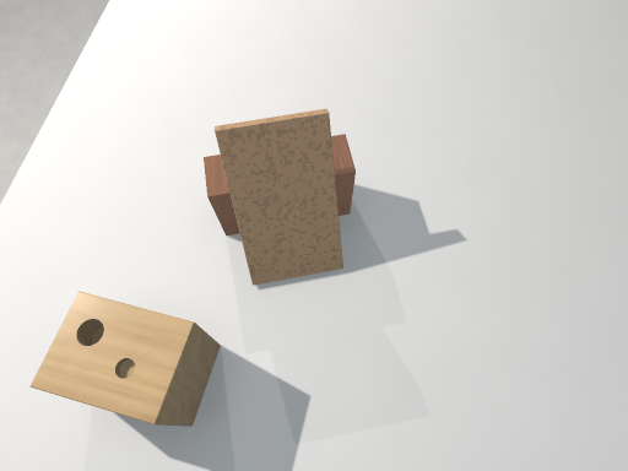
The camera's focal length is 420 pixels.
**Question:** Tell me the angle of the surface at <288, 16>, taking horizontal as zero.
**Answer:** ~0 deg

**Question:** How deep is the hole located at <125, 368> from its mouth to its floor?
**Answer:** ~0.6 cm

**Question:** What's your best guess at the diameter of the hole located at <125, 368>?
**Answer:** ~1.2 cm

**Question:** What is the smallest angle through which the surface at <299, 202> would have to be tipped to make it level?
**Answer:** ~57 deg

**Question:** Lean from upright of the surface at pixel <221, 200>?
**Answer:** ~1 deg

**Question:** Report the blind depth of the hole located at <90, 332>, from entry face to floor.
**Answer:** ~2.0 cm

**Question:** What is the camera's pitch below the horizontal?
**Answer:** ~65 deg

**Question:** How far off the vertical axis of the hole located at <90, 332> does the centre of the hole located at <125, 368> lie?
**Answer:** ~3.3 cm

